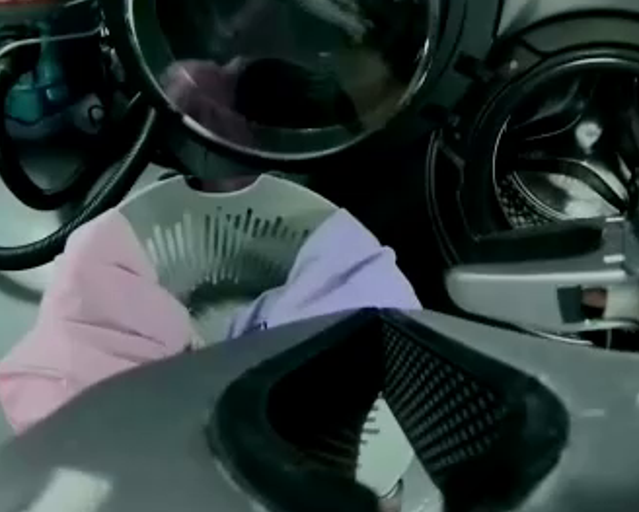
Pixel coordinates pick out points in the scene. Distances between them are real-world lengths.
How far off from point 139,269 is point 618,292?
0.382 meters

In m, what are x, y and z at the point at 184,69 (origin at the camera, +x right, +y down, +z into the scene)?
(-0.142, -0.173, 0.243)

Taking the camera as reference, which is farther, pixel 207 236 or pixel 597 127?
pixel 597 127

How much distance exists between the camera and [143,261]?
0.307 meters

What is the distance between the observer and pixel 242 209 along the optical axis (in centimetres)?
38.3

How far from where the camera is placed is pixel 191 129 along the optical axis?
273 millimetres

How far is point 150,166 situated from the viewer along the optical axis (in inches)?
17.25

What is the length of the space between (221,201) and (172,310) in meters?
0.144

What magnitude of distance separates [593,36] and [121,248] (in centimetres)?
56.4

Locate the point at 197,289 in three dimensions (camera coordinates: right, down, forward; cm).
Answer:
(-19.6, 5.9, 48.7)

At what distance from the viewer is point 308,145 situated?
0.304m

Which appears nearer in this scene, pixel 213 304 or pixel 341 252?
pixel 341 252

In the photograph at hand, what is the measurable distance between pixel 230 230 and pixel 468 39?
0.390 meters

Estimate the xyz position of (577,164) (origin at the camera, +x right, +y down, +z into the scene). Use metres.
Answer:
(0.680, -0.199, 0.572)

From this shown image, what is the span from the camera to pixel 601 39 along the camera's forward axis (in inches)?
6.99

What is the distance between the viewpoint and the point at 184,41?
221 mm

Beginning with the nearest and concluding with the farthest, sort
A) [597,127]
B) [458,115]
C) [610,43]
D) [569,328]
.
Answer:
[569,328] → [610,43] → [458,115] → [597,127]

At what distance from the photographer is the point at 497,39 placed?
0.261 meters

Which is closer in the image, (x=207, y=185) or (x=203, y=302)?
(x=207, y=185)

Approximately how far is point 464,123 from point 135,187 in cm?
50.1

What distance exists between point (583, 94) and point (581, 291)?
2.397 feet

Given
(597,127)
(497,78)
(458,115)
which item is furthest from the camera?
(597,127)

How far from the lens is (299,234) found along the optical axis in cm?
41.4
